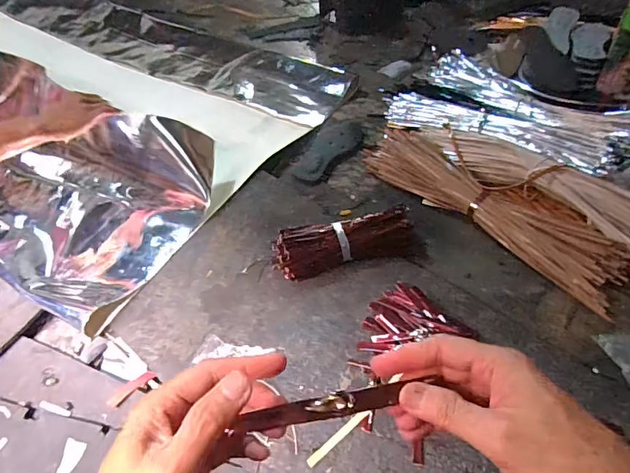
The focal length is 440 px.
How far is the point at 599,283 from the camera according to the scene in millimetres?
779

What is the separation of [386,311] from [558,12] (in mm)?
996

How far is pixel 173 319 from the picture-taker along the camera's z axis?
76.1 cm

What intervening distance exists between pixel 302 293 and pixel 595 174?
57.9 cm

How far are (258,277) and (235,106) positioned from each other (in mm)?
557

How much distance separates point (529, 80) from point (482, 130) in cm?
37.1

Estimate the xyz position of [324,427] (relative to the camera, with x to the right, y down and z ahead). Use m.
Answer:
(0.013, 0.270, 0.630)

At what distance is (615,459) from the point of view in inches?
8.95

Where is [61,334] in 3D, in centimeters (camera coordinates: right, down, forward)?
(-45.4, 17.5, 79.0)

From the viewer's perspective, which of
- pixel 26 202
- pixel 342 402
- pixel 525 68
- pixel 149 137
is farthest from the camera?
pixel 525 68

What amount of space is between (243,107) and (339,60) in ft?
1.70

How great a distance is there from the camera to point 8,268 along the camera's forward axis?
861 millimetres

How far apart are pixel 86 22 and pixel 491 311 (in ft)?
5.22

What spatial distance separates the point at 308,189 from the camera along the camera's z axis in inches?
38.51

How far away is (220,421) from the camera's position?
0.783 ft

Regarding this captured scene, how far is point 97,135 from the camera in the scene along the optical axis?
1.01 m

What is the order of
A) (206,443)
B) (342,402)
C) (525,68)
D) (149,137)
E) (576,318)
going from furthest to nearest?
(525,68), (149,137), (576,318), (342,402), (206,443)

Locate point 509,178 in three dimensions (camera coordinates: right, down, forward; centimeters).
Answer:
(38.5, -11.4, 89.0)

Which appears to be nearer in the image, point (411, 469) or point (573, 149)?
point (411, 469)

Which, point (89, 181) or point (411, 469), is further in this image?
point (89, 181)

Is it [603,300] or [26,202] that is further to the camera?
[26,202]

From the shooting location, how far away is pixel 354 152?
3.522 ft

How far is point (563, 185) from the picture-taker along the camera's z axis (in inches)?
33.91
